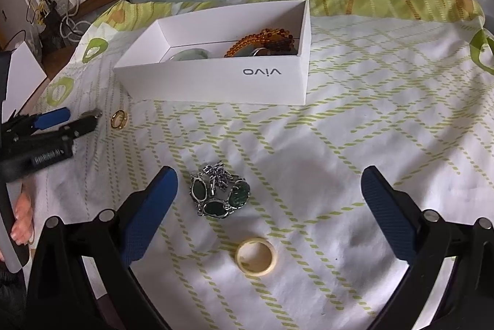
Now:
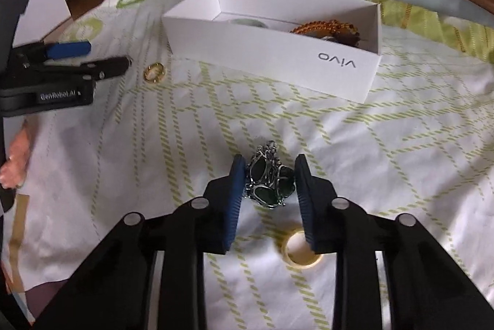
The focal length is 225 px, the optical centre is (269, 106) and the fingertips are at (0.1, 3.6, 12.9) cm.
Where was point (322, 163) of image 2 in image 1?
[266, 173]
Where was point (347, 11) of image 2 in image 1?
[280, 15]
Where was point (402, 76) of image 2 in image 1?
[348, 65]
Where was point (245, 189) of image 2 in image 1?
[197, 209]
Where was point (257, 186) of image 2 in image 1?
[207, 203]
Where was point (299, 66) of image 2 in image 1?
[232, 86]
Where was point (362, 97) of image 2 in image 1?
[301, 99]
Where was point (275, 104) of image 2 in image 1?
[219, 126]
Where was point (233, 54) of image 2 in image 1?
[176, 88]
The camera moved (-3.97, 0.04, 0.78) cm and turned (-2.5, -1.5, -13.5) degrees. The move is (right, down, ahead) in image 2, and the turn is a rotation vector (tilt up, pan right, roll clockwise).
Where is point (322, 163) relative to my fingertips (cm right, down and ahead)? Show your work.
Same point in image 1: (266, 173)
Lens distortion: small
Without the rotation = (266, 173) rotated by (2.5, 1.5, 13.5) degrees = (258, 161)
Parallax in x = 258 - 322 = -64 px
Pixels from centre = 258 - 269 = -11 px
Depth = (focal length * move right - pixels from centre * move ahead) / parallax = (225 * (-3.97) - (-11) * 0.78) / (-64) = (-893.25 - (-8.58)) / (-64) = -884.67 / (-64) = 13.8 cm
Right of the camera: about 3.4 cm
Down from the camera: about 3.6 cm
From the fingertips = (right, down, depth) - fingertips = (3.4, 3.6, 13.8) - (0.1, 3.6, 12.9) = (3.3, 0.0, 0.9) cm
Between the fingers? maybe
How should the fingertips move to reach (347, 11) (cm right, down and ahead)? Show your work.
Same point in image 1: (280, 15)
Lens distortion: too large to triangulate
Depth: about 19.9 cm
Right of the camera: about 7.7 cm
Down from the camera: about -9.5 cm
From the fingertips = (right, down, depth) - fingertips = (7.7, -9.5, 19.9) - (0.1, 3.6, 12.9) = (7.6, -13.1, 7.0) cm
Between the fingers? no
